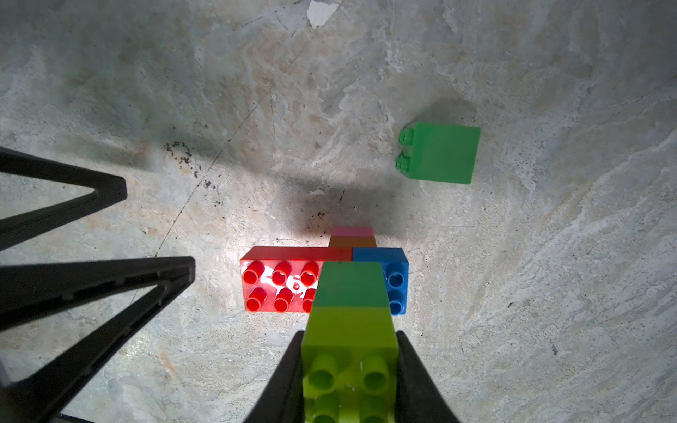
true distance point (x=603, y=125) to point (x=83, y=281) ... 0.294 m.
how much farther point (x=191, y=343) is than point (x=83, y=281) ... 0.138 m.
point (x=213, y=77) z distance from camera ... 0.169 m.
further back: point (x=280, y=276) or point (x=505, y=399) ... Point (x=505, y=399).
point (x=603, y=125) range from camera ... 0.166 m.
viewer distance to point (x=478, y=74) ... 0.162 m.
